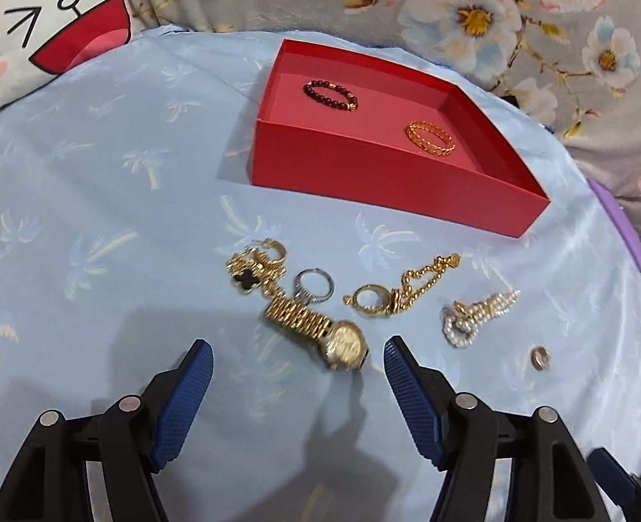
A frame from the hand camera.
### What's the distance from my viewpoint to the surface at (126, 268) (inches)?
5.3

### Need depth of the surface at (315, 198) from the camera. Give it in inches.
7.9

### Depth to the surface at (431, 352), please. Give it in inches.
5.9

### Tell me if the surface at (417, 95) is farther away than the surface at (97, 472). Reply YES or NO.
YES

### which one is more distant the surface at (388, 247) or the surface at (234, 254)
surface at (388, 247)

